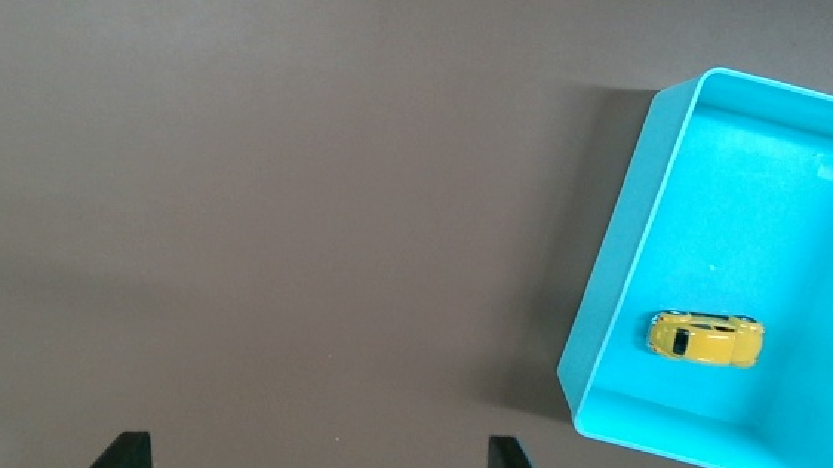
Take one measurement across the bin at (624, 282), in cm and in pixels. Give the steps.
Actual span ~ 31.8 cm
Edge pixels: (687, 463), (789, 85)
Span in pixels = sqrt((789 - 687)**2 + (463 - 85)**2) = 392 px
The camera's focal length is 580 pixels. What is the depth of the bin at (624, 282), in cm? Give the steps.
Distance = focal length * actual span / span in pixels = 580 * 31.8 / 392 = 47.1 cm
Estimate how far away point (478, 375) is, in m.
0.601
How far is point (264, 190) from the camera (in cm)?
58.0
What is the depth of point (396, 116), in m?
0.557
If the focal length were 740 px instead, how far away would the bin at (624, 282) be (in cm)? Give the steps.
Distance = focal length * actual span / span in pixels = 740 * 31.8 / 392 = 60.0 cm
